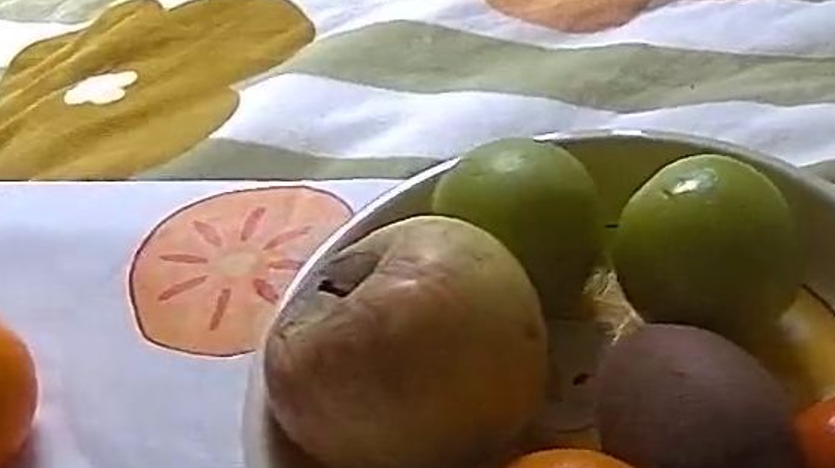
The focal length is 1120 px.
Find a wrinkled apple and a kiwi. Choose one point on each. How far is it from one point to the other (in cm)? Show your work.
Wrinkled apple: at (404, 344), depth ≈ 26.1 cm
Kiwi: at (694, 401), depth ≈ 25.9 cm
Offset in the image plane ≈ 7.4 cm
Depth offset = 26.1 − 25.9 = 0.2 cm
Distance = √(offset in the image plane² + depth offset²) = √(7.4² + 0.2²) = 7.4 cm
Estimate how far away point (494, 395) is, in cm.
26.5
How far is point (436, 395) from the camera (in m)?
0.261
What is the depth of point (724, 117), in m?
0.665
